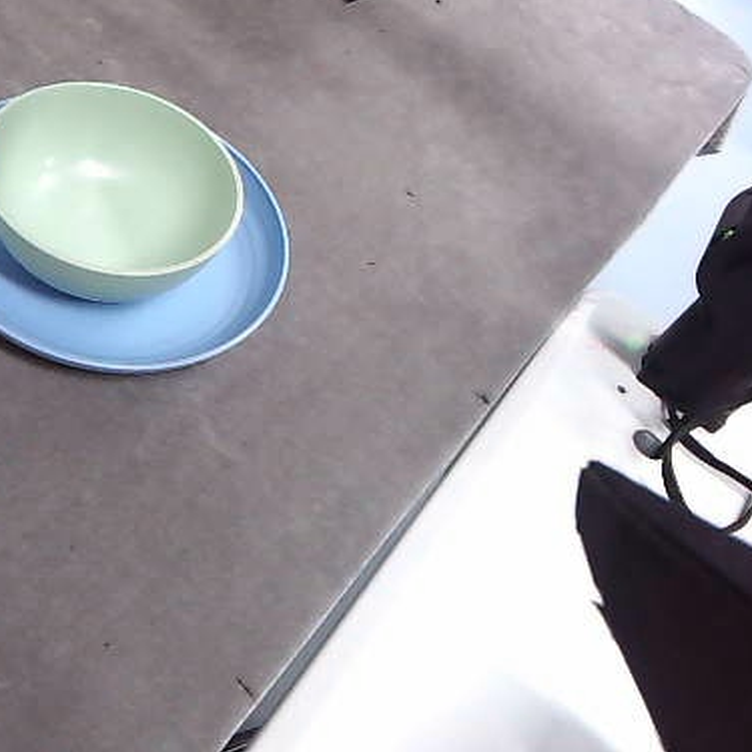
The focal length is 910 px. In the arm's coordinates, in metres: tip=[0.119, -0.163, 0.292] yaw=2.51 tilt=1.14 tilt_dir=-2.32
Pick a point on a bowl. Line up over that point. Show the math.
Bowl: at (105, 187)
Going straight down, the gripper lands: below the picture
Offset right in the picture ≈ -0.023 m
Offset up in the picture ≈ 0.334 m
Picture right, in the arm's axes = (cos(yaw), sin(yaw)) = (cos(2.51), sin(2.51)) = (-0.807, 0.590)
Picture up, in the arm's axes = (-sin(yaw), cos(yaw)) = (-0.590, -0.807)
Move = offset right · picture right + offset up · picture up = -0.023 · (-0.807, 0.590) + 0.334 · (-0.590, -0.807) = (-0.178, -0.283) m
New position = tip + move = (0.119, -0.163) + (-0.178, -0.283) = (-0.059, -0.446) m
Length of the move = √((-0.178)² + (-0.283)²) = 0.334 m
Lined up before moving (within 0.02 m)? 0.334 ≥ 0.02, so no
